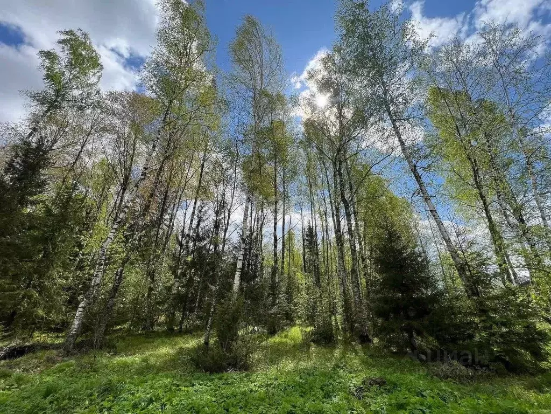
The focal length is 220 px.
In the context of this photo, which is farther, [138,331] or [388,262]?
[138,331]

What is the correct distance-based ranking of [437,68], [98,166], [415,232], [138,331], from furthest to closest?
[415,232] → [98,166] → [138,331] → [437,68]

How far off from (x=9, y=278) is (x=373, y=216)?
15.9 metres

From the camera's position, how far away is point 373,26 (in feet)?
32.0

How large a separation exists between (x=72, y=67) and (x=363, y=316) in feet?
65.5

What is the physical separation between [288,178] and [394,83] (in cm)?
870

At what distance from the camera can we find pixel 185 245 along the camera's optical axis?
1478 centimetres

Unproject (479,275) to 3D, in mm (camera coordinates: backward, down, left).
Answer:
(-6809, 2108, -6306)

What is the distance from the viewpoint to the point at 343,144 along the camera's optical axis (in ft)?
32.3

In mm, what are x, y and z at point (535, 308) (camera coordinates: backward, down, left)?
(-5645, 2590, -6678)

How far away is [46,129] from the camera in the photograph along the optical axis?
12.5 meters

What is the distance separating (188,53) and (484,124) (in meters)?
13.1

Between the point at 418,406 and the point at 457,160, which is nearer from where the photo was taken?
the point at 418,406

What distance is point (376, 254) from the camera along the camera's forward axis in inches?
336

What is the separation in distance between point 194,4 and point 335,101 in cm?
807

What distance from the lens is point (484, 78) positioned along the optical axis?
9359 mm

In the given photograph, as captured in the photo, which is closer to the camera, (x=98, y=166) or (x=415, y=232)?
(x=98, y=166)

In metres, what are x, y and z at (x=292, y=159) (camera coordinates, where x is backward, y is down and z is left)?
(-15.91, -3.45, -1.23)

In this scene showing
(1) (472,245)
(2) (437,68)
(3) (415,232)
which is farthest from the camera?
(3) (415,232)

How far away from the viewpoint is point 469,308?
20.9ft

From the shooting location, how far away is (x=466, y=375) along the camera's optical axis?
516 centimetres

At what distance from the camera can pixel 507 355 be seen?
5.49 m

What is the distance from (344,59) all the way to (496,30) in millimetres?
5887
